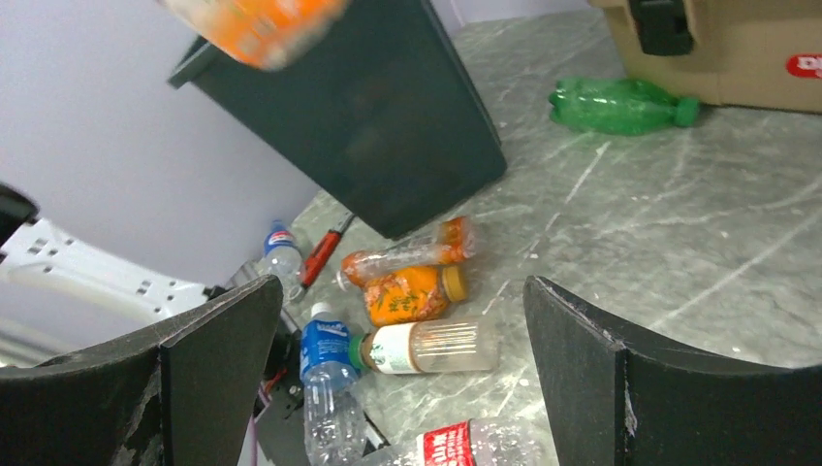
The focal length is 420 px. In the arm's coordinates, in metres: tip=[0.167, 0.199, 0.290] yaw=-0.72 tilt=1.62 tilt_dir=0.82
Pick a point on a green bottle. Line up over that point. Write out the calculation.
Green bottle: pixel (626, 107)
Going straight down, the gripper lands: below the picture
Error right in the picture: about 0.134 m
Error up in the picture: about 0.341 m
Picture right, in the arm's axes = (cos(yaw), sin(yaw)) = (cos(-0.72), sin(-0.72)) = (0.752, -0.659)
Picture up, in the arm's axes = (-sin(yaw), cos(yaw)) = (0.659, 0.752)
Move = error right * picture right + error up * picture up = 0.134 * (0.752, -0.659) + 0.341 * (0.659, 0.752) = (0.325, 0.168) m
Target = tip + move = (0.167, 0.199) + (0.325, 0.168) = (0.492, 0.367) m
Length of the move = sqrt(0.325^2 + 0.168^2) = 0.366 m
Lined up before the move (within 0.02 m)? 0.366 >= 0.02, so no
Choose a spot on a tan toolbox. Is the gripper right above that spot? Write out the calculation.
Tan toolbox: pixel (732, 52)
Going straight down, the gripper lands: below the picture
Error right in the picture: about 0.225 m
Error up in the picture: about 0.298 m
Picture right, in the arm's axes = (cos(yaw), sin(yaw)) = (cos(-0.72), sin(-0.72)) = (0.752, -0.659)
Picture up, in the arm's axes = (-sin(yaw), cos(yaw)) = (0.659, 0.752)
Move = error right * picture right + error up * picture up = 0.225 * (0.752, -0.659) + 0.298 * (0.659, 0.752) = (0.366, 0.076) m
Target = tip + move = (0.167, 0.199) + (0.366, 0.076) = (0.533, 0.275) m
Length of the move = sqrt(0.366^2 + 0.076^2) = 0.374 m
Lined up (within 0.02 m)? 0.374 >= 0.02, so no
